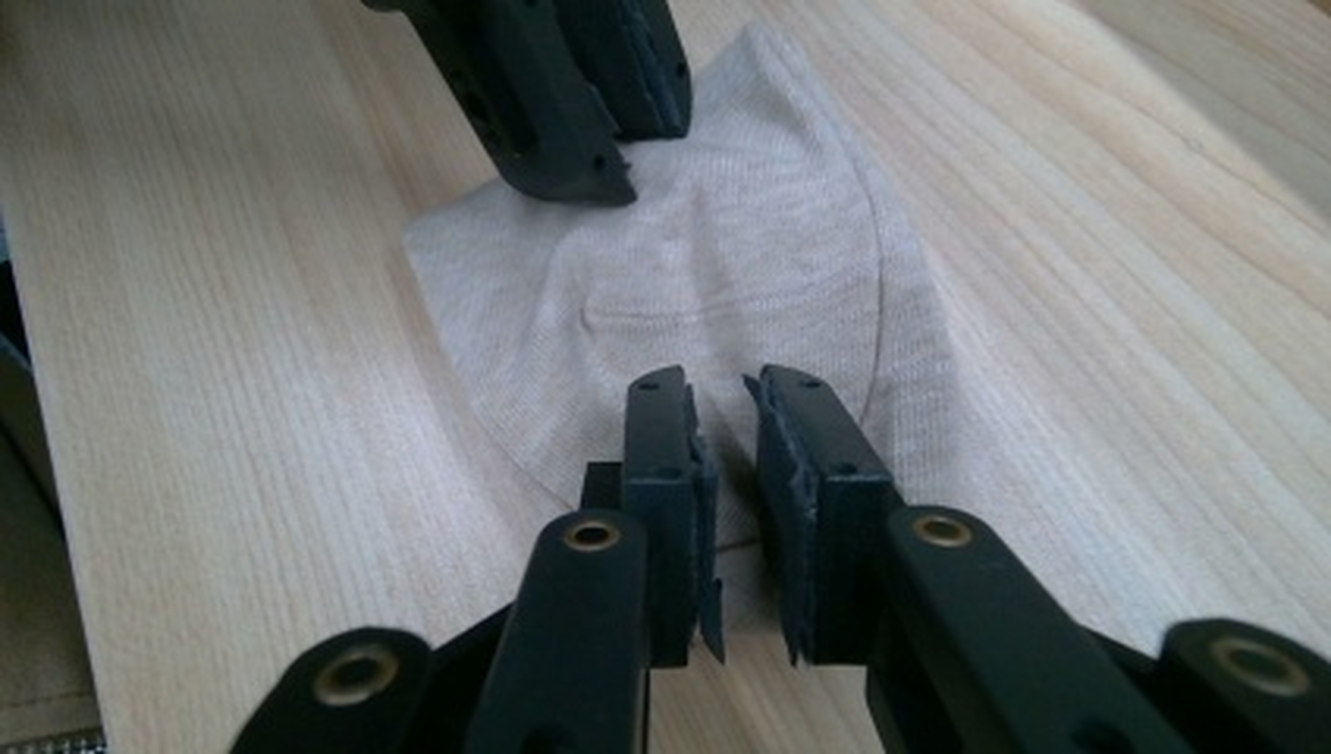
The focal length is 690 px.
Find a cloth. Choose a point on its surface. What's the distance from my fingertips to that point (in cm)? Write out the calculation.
Where the fingertips would meet: pixel (718, 416), depth: about 11.2 cm
Cloth: pixel (761, 268), depth: about 11.0 cm
Ahead = object depth - fingertip depth = 11.0 - 11.2 = -0.2 cm
Right of the fingertips: about 0.7 cm
Down from the fingertips: about -2.4 cm
Distance = sqrt(ahead^2 + right^2 + down^2) = sqrt((-0.2)^2 + 0.7^2 + (-2.4)^2) = 2.5 cm
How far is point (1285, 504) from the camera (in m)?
0.116
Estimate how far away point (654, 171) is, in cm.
13.2
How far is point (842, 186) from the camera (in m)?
0.118
